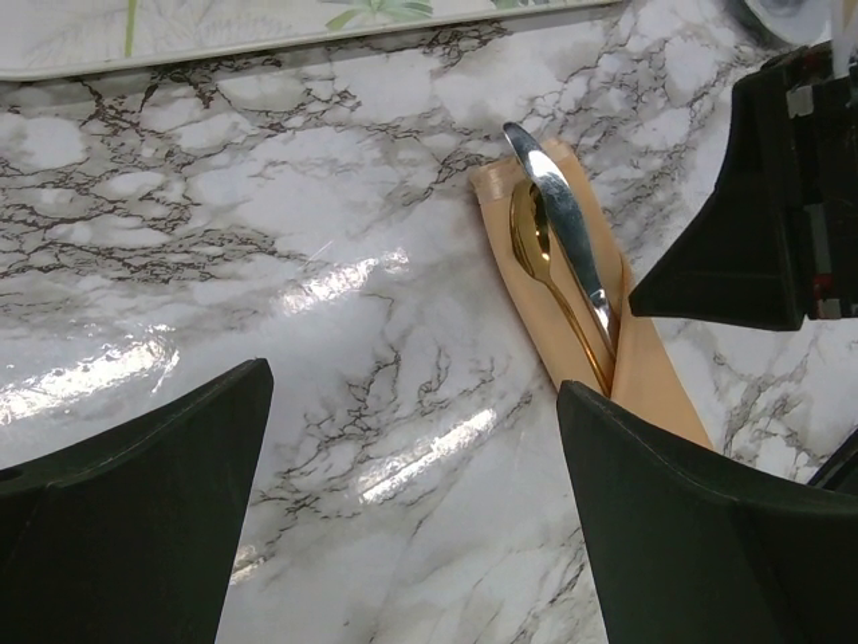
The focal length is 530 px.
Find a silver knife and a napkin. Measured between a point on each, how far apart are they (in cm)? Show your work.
Silver knife: pixel (565, 213), depth ~ 30.1 cm
Napkin: pixel (645, 383), depth ~ 30.2 cm
Gap across the image ~ 10.8 cm
Depth gap = 30.2 - 30.1 = 0.1 cm
Distance = sqrt(gap across the image**2 + depth gap**2) = sqrt(10.8**2 + 0.1**2) = 10.8 cm
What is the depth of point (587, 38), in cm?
35.4
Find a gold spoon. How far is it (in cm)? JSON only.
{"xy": [531, 242], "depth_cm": 28.2}
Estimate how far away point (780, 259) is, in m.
0.205
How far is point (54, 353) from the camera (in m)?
0.196
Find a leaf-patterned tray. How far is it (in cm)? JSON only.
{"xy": [48, 36], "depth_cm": 20.5}
